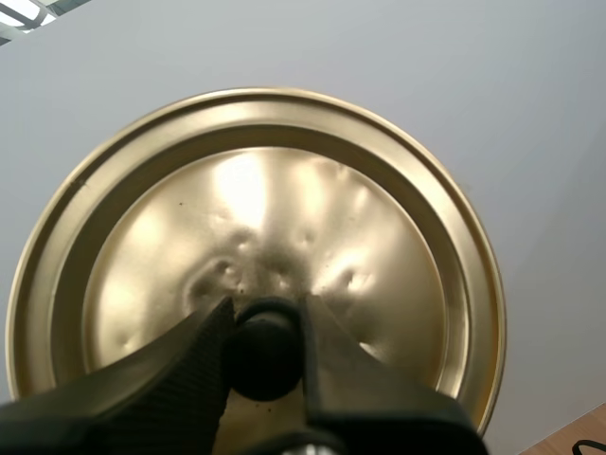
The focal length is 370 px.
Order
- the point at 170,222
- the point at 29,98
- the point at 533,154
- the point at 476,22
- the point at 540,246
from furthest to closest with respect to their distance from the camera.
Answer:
the point at 540,246 > the point at 533,154 > the point at 476,22 > the point at 29,98 > the point at 170,222

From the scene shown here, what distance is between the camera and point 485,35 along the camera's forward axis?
0.387 metres

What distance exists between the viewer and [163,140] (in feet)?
0.532

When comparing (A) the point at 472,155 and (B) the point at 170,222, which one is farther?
(A) the point at 472,155

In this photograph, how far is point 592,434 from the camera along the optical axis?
0.558 meters

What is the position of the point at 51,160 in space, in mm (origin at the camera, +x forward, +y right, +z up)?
(340, -241, 61)

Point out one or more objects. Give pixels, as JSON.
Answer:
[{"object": "lid", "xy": [284, 208]}]

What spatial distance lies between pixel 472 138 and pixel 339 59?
17.5 centimetres

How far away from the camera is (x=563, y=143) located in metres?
0.443

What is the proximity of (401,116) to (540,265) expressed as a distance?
0.288m

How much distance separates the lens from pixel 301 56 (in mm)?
360

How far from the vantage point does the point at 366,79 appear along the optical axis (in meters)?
0.374

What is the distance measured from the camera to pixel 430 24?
1.225 ft

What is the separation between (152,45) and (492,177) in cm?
39.1

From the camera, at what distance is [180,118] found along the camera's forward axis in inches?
6.43

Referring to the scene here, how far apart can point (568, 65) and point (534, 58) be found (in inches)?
1.88

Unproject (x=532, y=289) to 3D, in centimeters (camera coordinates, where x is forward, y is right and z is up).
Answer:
(49.7, 30.3, -8.6)

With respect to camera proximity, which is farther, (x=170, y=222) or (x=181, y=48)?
(x=181, y=48)
